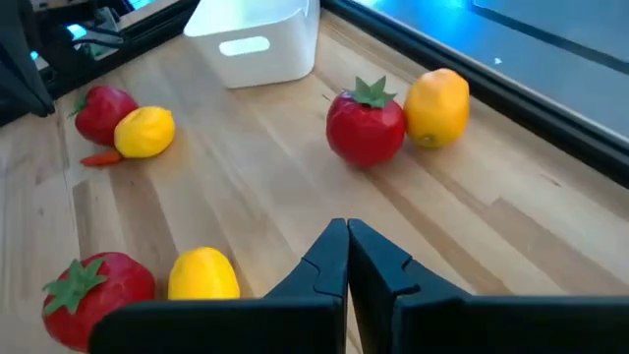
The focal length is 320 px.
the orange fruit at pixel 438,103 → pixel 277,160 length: 6.3 inches
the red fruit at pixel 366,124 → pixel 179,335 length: 9.0 inches
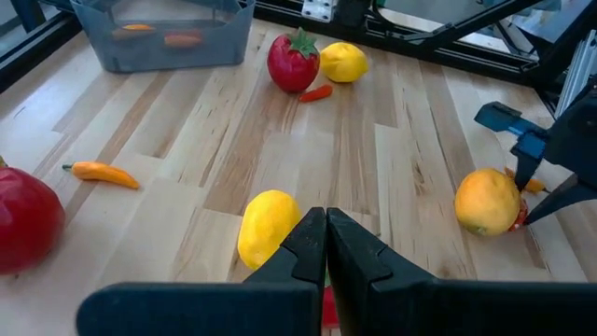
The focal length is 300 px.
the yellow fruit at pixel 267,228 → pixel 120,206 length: 5.3 inches
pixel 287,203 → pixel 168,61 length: 10.1 inches
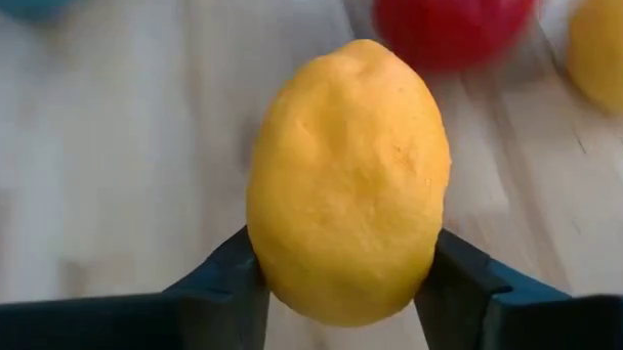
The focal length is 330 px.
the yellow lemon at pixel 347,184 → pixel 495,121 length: 4.4 inches
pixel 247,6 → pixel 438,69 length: 5.0 inches
